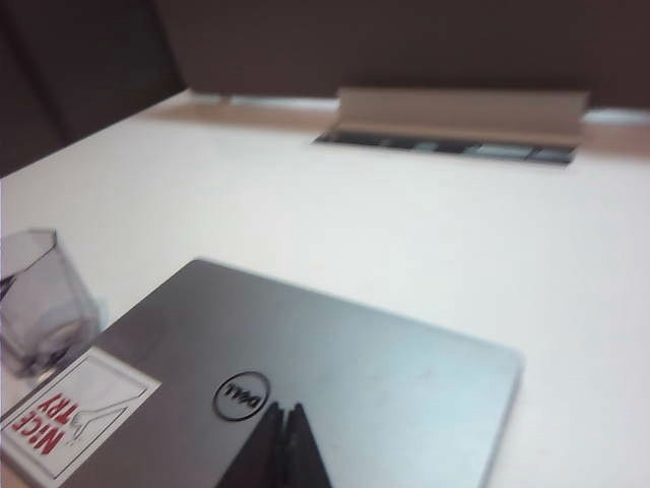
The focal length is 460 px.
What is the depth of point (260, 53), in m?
0.853
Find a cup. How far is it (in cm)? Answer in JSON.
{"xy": [40, 299], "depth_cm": 37.0}
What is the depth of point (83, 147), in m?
0.918
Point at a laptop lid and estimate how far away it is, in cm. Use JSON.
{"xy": [336, 357], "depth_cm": 33.8}
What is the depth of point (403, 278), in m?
0.429
